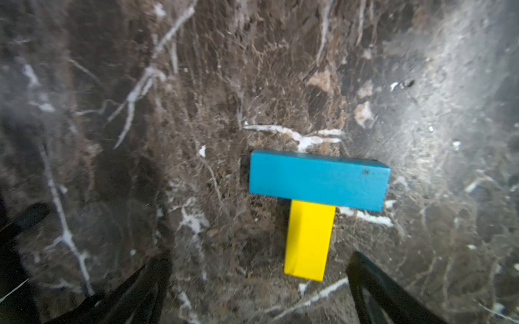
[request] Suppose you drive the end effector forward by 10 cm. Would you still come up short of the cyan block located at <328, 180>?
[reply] No
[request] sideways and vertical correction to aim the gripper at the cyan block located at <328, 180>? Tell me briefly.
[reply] Translate 5.0 cm right and 2.0 cm up.
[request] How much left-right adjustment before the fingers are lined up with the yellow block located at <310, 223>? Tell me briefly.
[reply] About 4.1 cm right, I think.
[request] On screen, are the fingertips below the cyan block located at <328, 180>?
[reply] Yes.
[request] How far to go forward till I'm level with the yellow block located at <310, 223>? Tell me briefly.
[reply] Roughly 3.6 cm.
